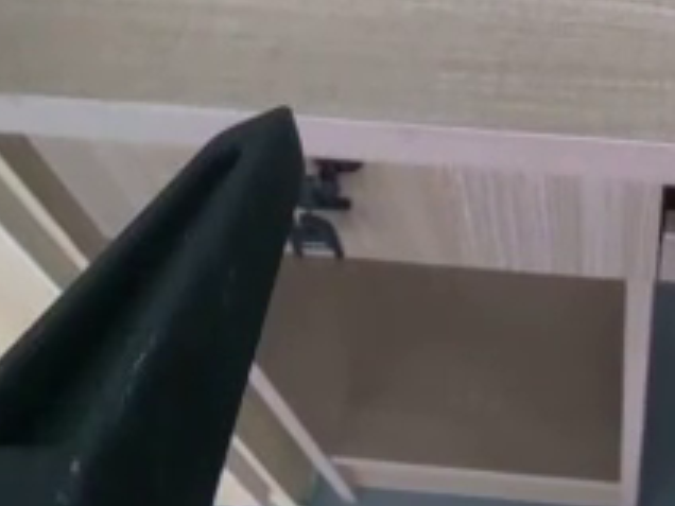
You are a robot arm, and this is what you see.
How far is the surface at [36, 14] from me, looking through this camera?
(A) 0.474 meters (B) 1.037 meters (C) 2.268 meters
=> A
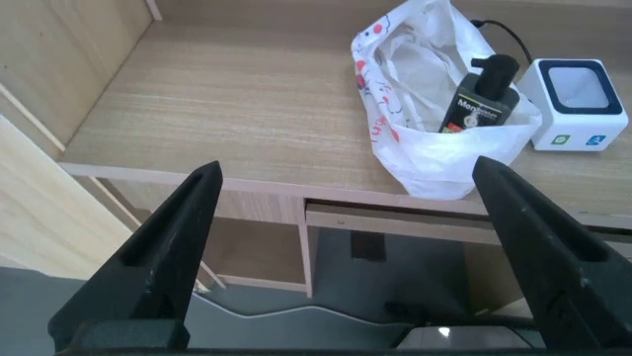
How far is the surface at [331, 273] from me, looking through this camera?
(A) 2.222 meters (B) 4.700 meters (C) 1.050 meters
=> C
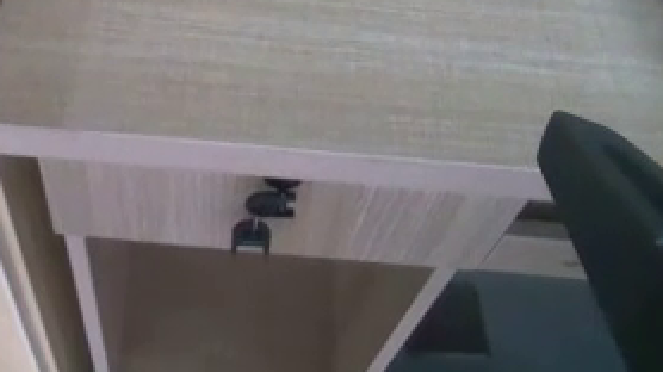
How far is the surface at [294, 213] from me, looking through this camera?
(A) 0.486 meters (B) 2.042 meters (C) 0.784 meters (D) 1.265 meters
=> A
